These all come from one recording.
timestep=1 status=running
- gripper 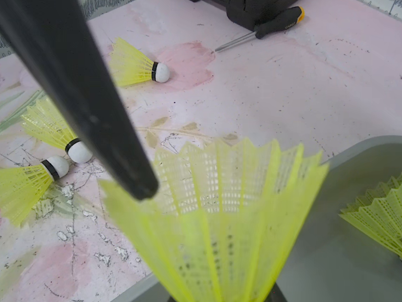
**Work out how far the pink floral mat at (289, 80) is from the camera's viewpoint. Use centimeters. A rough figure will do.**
34 centimetres.

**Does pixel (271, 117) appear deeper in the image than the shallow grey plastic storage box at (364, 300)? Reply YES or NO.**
YES.

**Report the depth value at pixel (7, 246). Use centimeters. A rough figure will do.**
27 centimetres.

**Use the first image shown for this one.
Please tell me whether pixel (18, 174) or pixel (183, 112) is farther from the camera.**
Pixel (183, 112).

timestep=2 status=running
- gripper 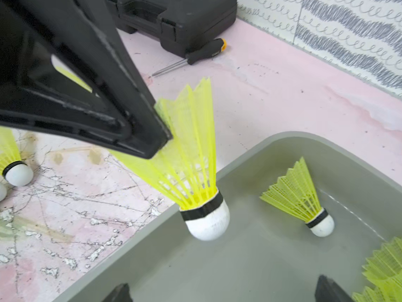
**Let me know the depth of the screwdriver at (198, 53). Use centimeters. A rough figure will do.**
46 centimetres.

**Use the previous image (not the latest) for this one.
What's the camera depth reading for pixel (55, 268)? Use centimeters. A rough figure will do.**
25 centimetres.

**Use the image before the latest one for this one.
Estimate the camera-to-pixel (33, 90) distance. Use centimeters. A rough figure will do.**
42 centimetres.

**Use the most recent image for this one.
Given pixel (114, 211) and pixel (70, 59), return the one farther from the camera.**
Pixel (114, 211).

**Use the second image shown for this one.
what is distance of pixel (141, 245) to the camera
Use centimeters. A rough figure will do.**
21 centimetres.

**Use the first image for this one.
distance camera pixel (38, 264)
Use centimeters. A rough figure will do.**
26 centimetres.

